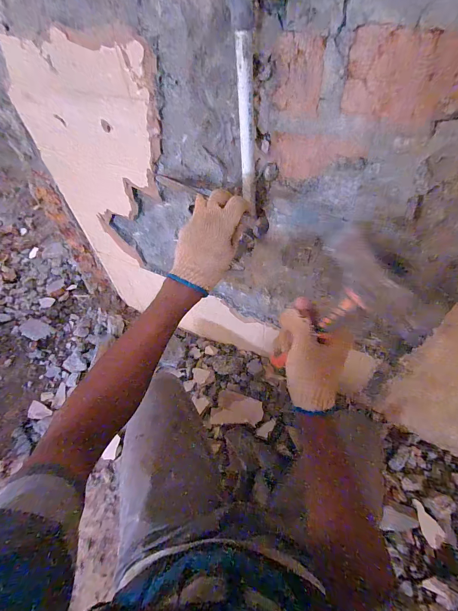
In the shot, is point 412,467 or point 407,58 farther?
point 412,467

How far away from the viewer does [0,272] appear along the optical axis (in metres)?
1.308

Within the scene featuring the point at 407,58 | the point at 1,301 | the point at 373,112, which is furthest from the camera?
the point at 1,301

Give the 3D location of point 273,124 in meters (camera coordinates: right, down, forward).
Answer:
(0.069, -0.282, 0.467)

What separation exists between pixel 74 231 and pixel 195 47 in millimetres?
668

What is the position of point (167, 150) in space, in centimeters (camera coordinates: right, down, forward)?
(-11.1, -27.8, 53.9)

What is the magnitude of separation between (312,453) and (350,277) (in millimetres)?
521

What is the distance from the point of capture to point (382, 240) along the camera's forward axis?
473 mm

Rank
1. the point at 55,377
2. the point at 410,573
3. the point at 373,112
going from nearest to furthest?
the point at 373,112
the point at 410,573
the point at 55,377

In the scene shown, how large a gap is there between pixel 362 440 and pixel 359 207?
646mm

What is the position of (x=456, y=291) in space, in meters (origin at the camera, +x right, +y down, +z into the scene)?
(0.356, -0.023, 0.469)

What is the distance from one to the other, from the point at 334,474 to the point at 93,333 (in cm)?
90.5

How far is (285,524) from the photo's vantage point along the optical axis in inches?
28.20

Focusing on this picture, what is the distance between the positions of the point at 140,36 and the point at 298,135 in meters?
0.257

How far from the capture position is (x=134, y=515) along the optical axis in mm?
532

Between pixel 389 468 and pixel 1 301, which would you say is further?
pixel 1 301

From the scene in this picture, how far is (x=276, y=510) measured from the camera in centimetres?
73.3

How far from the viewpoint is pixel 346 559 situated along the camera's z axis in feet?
2.251

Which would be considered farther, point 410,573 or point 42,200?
point 42,200

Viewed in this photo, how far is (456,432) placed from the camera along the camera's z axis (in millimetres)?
755

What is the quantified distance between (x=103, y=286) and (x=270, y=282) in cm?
72.5

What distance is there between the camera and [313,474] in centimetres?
78.9

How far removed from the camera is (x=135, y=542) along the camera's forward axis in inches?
19.80
